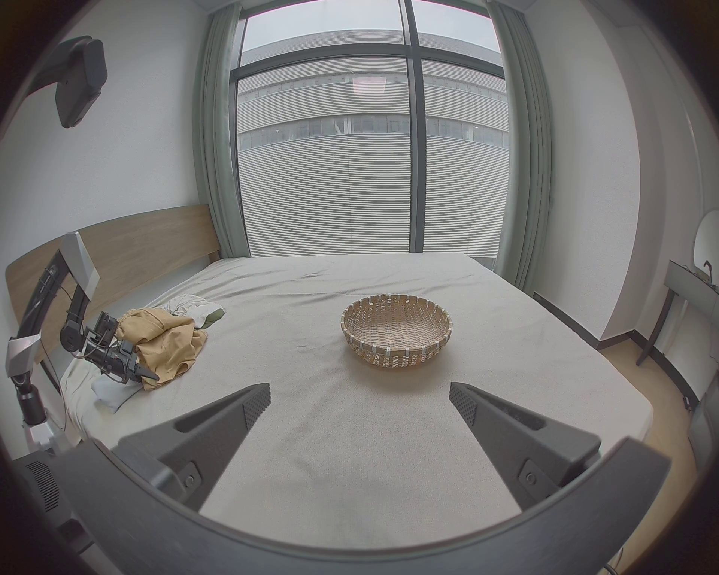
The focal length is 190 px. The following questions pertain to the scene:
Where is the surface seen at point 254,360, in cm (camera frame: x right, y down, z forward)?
(-27.2, 18.7, 45.2)

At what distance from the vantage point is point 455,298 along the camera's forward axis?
715 millimetres

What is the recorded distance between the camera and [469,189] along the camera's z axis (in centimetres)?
122.2

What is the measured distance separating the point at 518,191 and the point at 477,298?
107.4cm

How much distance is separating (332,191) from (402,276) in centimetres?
88.1

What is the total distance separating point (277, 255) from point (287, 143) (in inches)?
35.09

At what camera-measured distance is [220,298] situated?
2.545ft

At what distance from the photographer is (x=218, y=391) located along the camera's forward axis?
354 mm

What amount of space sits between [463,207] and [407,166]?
51.5cm

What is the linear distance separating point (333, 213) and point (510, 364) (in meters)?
1.410

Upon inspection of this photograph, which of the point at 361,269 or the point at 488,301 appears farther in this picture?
the point at 361,269

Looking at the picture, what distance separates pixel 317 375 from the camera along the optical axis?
407 mm

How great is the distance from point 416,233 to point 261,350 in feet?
4.088

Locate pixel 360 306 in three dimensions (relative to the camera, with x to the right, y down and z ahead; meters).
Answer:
(0.004, 0.054, 0.565)

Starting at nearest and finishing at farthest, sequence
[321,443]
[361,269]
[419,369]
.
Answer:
[321,443] < [419,369] < [361,269]

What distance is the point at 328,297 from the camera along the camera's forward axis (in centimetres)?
75.4

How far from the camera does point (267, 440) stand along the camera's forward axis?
0.876 feet

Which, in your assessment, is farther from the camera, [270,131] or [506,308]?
[270,131]

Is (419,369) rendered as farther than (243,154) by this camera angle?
No

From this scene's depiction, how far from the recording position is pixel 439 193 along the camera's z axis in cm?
125.3

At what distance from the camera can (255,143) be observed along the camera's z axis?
1.201m

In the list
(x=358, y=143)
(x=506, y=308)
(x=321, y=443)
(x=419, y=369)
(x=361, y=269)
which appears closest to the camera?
(x=321, y=443)

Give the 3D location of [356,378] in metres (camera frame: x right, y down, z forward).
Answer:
(-0.005, 0.193, 0.393)
